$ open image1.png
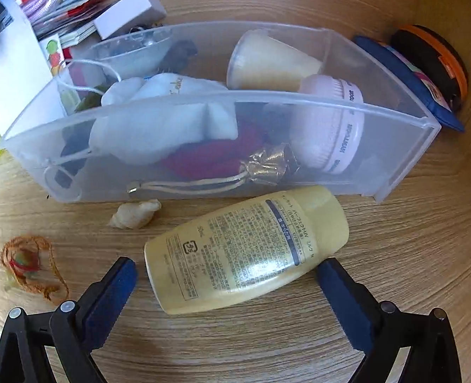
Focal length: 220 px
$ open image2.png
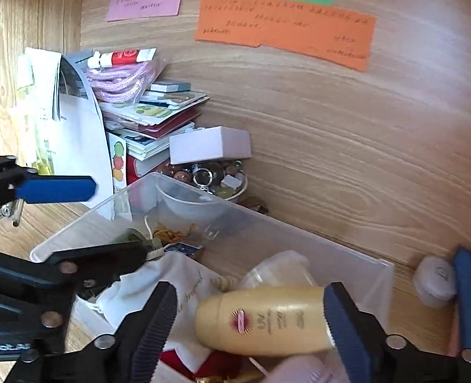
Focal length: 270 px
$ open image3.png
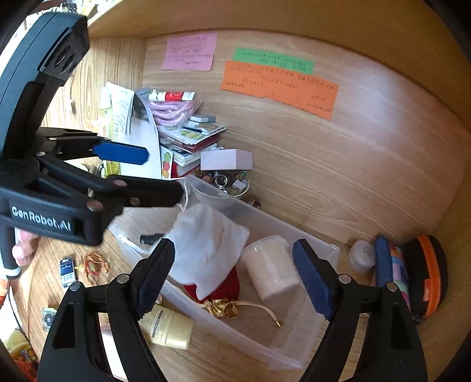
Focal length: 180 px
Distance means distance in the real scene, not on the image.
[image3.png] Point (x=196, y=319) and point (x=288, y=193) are 27 cm apart.
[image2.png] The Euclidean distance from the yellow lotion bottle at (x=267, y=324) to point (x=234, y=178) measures 19 cm.
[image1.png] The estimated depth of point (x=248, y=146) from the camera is 10 cm.
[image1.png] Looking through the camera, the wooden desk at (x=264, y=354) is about 8 cm away.
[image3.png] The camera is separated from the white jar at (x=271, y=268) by 19 cm.
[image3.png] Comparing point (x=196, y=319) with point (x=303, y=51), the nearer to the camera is point (x=196, y=319).
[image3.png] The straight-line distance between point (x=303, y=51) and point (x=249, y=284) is 36 cm.
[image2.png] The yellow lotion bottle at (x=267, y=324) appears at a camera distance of 15 cm.
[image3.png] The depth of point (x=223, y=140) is 36 cm.
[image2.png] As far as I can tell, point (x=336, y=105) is 27 cm from the camera.
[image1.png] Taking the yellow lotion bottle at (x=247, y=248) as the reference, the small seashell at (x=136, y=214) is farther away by 2 cm.
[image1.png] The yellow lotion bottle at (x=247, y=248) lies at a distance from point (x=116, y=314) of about 7 cm.
